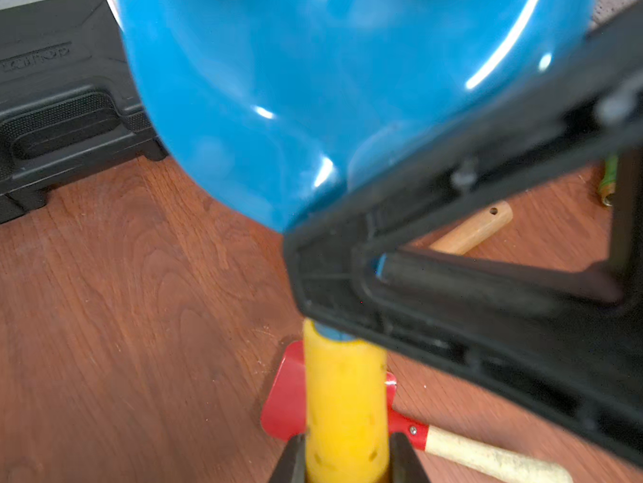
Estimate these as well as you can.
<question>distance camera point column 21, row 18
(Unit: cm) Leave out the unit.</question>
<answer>34.0</answer>
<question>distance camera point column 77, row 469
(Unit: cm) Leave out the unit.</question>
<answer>22.7</answer>
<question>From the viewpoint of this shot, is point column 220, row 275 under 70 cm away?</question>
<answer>yes</answer>
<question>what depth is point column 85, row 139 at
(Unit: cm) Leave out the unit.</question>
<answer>32.0</answer>
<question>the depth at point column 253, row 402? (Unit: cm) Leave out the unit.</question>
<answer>24.2</answer>
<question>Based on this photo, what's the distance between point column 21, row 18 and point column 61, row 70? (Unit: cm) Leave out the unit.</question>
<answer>8.6</answer>
